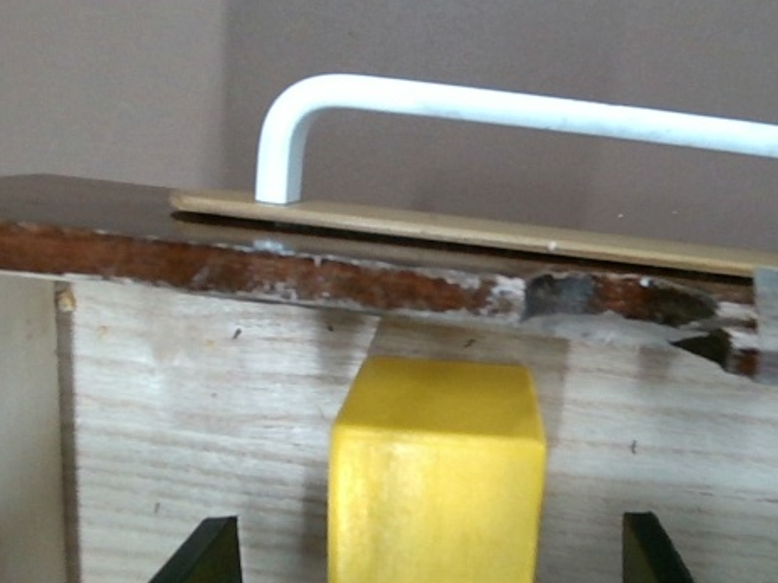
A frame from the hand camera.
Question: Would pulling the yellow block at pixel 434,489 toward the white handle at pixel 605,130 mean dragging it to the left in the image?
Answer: No

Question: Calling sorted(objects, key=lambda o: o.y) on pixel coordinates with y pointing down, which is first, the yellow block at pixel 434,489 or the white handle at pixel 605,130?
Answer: The white handle

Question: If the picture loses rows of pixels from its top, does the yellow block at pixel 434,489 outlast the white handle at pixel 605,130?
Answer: Yes

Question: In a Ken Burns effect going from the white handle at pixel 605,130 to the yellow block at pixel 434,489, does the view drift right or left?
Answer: Left

